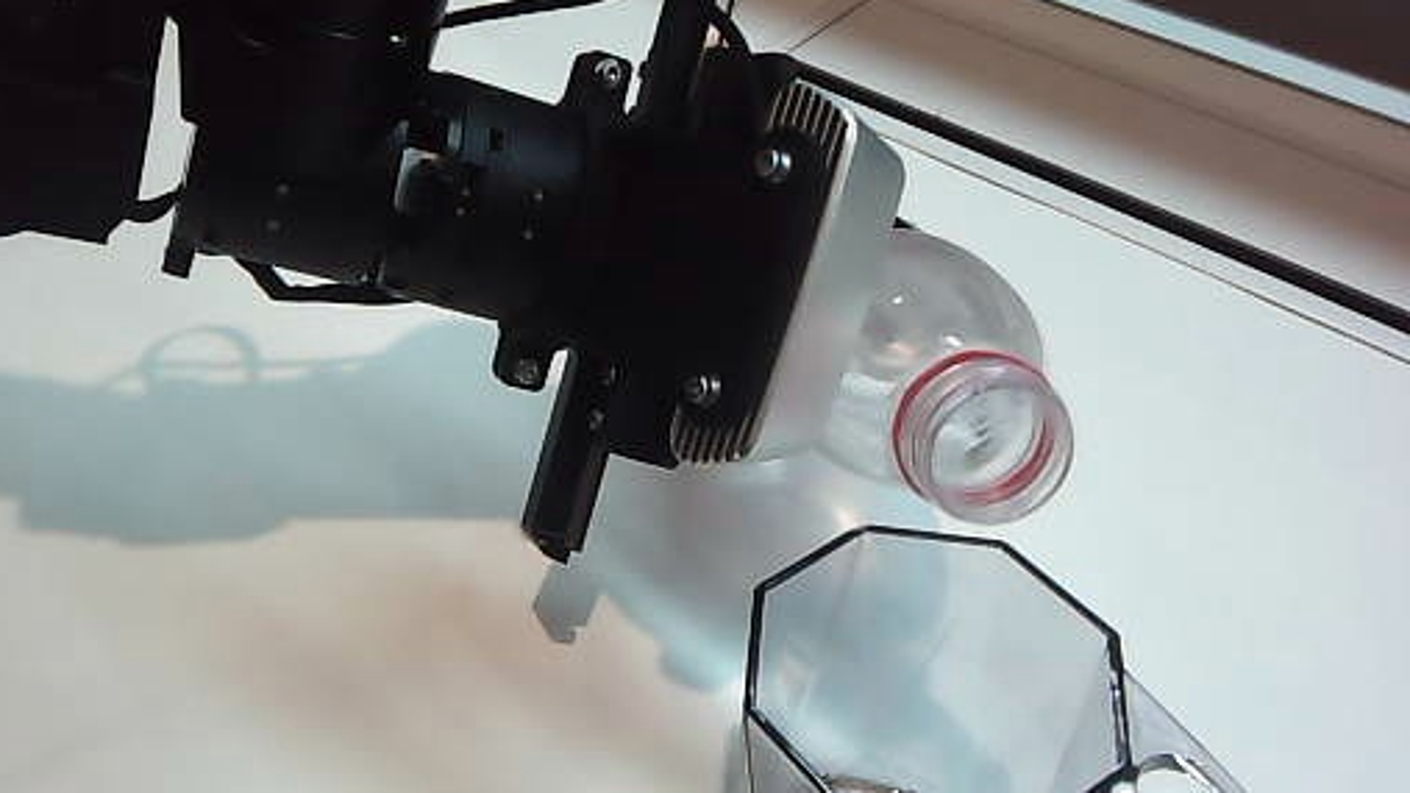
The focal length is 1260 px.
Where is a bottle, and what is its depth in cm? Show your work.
Position in the image: (949, 413)
Opposite edges: (853, 345), (1069, 418)
Span in pixels = sqrt((1069 - 853)^2 + (418 - 345)^2) = 228 px
Actual span: about 4.6 cm
Depth = focal length * actual span / span in pixels = 1260 * 4.6 / 228 = 25.4 cm
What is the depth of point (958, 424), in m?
0.26
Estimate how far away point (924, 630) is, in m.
0.31
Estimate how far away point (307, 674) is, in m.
0.39
